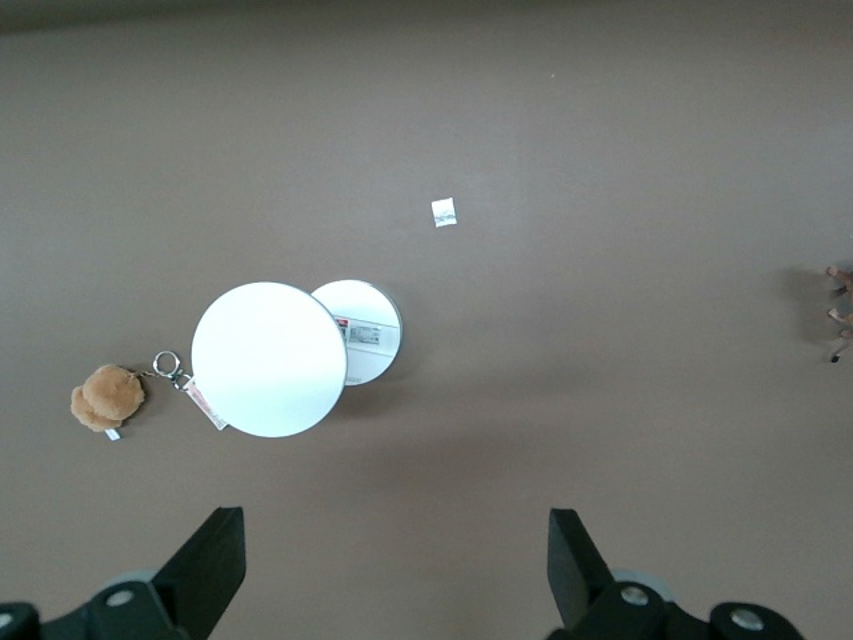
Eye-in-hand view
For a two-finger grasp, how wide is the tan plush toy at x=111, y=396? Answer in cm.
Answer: I'd estimate 7.7cm.
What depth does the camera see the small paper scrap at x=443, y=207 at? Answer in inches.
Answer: Estimated at 23.0in.
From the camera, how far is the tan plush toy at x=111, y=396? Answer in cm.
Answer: Approximately 57.3cm.
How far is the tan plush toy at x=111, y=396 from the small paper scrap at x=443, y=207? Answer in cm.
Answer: roughly 42.8cm
